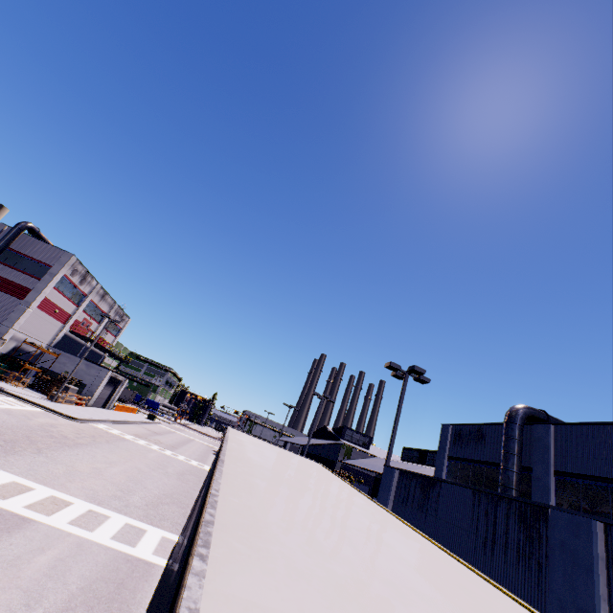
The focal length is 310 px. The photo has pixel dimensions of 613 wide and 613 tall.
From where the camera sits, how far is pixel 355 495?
4.96 metres

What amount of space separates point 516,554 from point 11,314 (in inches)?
1756

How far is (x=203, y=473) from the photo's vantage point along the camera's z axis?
27375 mm

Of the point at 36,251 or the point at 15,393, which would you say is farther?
the point at 36,251

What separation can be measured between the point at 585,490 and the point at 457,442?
8.71 m

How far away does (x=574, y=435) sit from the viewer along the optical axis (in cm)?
1504

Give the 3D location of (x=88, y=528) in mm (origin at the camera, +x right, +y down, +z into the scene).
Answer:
(-6971, 7093, 9805)

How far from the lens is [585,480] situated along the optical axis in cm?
1379

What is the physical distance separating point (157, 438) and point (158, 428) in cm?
1477

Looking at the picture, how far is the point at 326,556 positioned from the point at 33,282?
148 feet

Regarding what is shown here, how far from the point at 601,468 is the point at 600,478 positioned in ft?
1.32

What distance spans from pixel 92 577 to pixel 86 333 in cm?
4307

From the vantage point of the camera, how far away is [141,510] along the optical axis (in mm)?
12992

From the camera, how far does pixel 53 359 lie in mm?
38688

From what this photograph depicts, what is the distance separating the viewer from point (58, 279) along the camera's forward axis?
35.8 meters

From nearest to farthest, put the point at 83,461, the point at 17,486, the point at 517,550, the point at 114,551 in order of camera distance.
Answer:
the point at 517,550 → the point at 114,551 → the point at 17,486 → the point at 83,461

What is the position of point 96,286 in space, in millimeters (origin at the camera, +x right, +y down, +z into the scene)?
(-29753, -2779, 43375)

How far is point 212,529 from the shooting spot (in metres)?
1.44

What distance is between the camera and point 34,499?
10227 millimetres

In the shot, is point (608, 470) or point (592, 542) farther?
point (608, 470)

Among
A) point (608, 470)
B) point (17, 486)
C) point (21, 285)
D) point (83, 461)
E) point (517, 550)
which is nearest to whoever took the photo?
point (517, 550)

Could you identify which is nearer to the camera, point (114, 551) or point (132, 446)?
point (114, 551)

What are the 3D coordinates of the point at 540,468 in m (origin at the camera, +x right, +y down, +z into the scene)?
(11.95, 8.28, 15.64)
